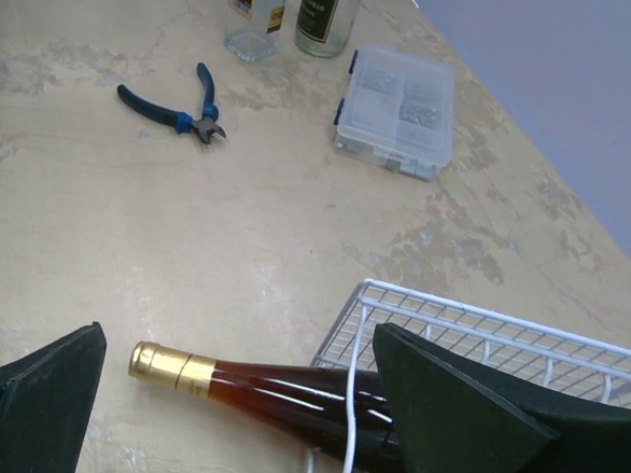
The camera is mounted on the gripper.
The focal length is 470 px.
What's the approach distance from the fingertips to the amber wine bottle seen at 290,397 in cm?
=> Roughly 7.6 cm.
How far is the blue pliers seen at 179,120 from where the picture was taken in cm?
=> Roughly 54.9 cm.
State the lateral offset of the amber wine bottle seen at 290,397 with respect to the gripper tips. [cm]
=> 3.4 cm right.
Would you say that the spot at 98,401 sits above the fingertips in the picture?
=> No.
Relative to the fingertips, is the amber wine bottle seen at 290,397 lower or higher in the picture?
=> Lower.
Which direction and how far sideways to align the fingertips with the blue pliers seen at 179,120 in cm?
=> 7.1 cm left.
